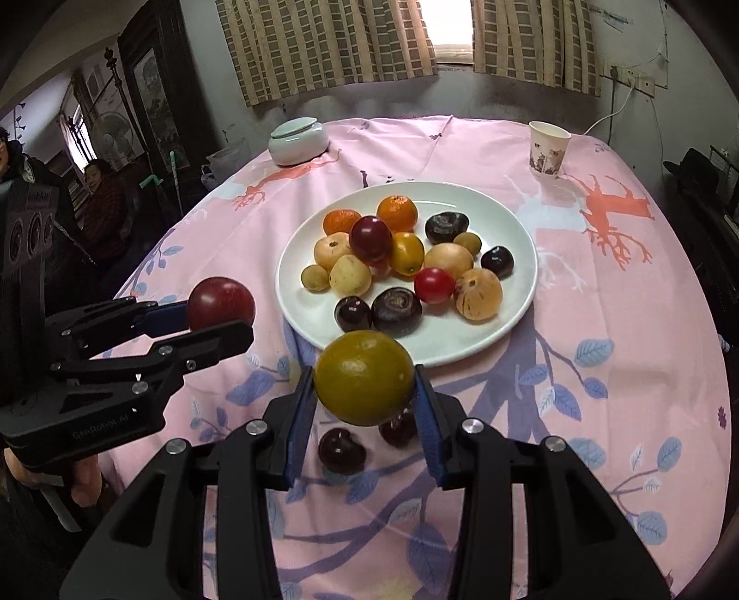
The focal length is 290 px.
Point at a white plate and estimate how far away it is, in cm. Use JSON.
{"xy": [445, 338], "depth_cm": 22.3}
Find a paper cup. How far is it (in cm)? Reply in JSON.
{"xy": [550, 140], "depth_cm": 30.8}
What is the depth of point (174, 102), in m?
1.01
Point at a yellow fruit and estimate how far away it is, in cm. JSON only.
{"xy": [363, 374], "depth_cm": 9.7}
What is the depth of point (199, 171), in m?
1.36
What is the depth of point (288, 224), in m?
0.39
